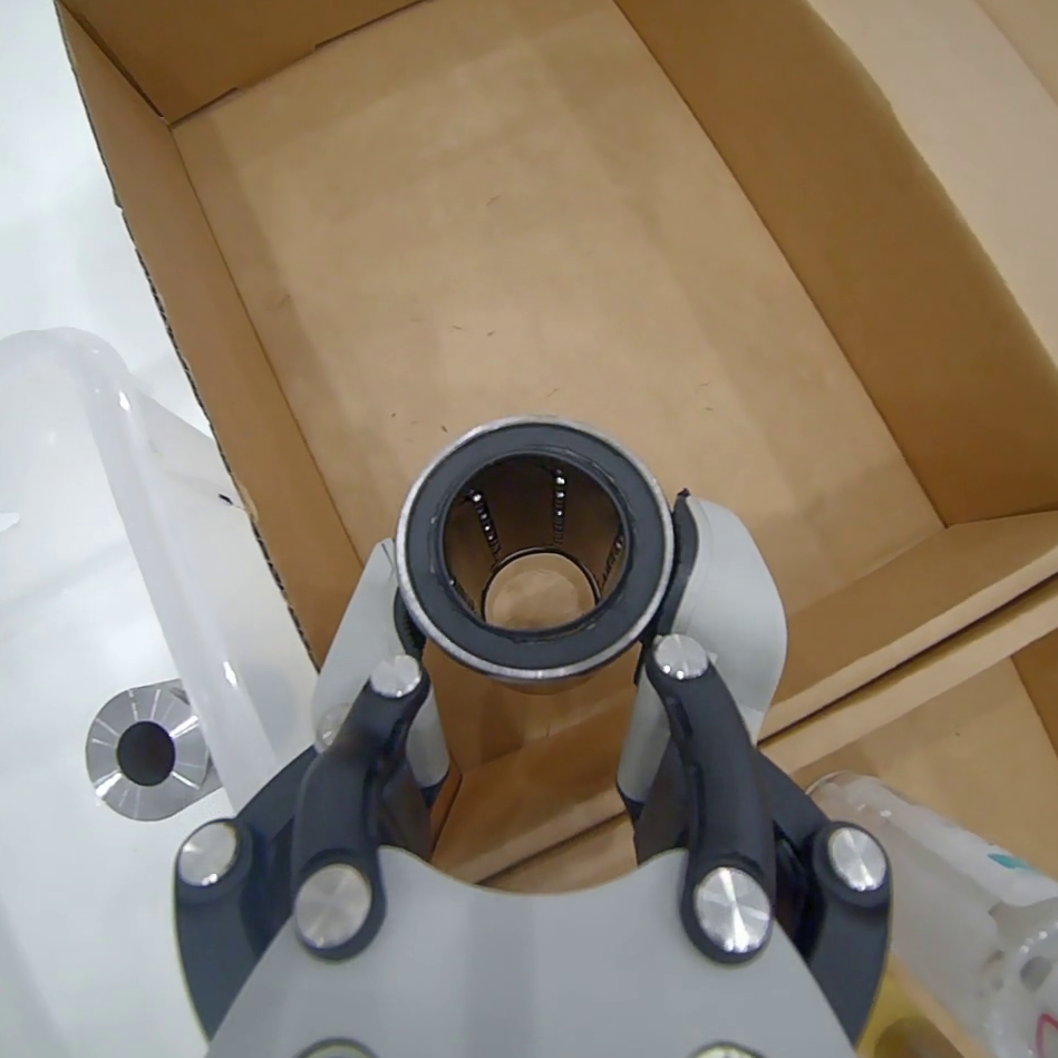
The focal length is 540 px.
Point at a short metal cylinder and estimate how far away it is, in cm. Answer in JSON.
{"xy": [523, 592], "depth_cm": 19.2}
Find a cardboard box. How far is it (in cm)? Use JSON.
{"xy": [801, 236], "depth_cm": 19.2}
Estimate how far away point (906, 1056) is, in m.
0.144
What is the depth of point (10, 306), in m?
0.218
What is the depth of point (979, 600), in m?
0.127
